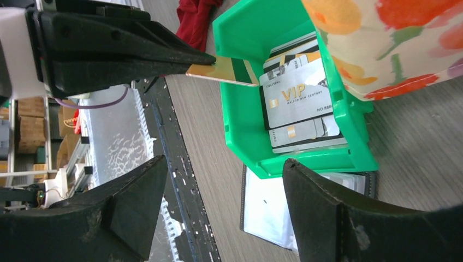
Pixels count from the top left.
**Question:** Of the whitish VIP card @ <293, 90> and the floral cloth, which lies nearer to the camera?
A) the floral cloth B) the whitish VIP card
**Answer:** A

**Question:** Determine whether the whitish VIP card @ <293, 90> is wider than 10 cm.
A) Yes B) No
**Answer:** B

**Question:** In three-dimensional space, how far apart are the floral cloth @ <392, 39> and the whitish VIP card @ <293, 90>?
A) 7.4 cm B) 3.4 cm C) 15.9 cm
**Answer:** C

